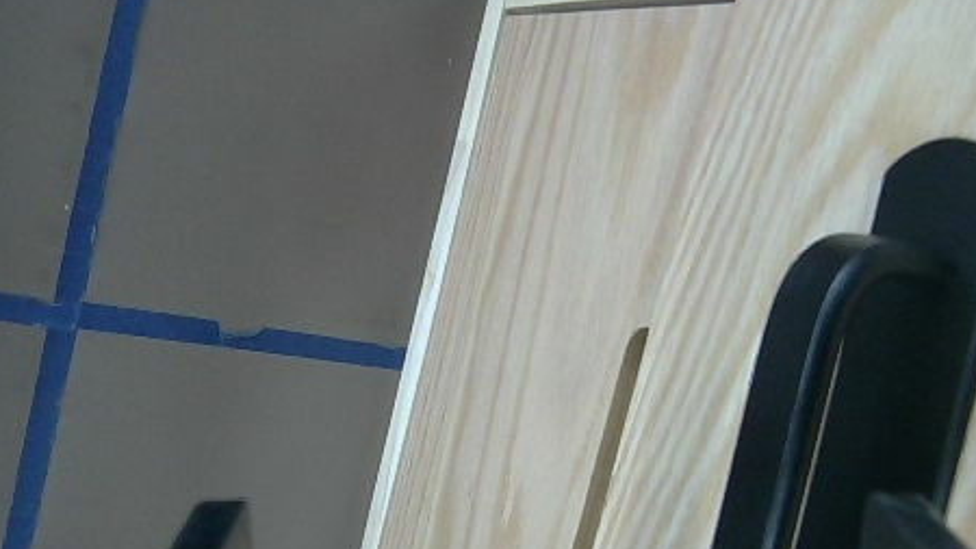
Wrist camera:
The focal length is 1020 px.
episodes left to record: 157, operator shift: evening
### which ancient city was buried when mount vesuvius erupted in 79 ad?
pompeii was buried by the eruption, along with nearby herculaneum.

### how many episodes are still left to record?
157 episodes

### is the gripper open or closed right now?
it's open

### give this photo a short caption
pale wooden panel with a black handle

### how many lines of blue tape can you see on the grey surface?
there are two lines of blue tape.

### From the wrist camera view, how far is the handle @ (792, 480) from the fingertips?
4.3 cm

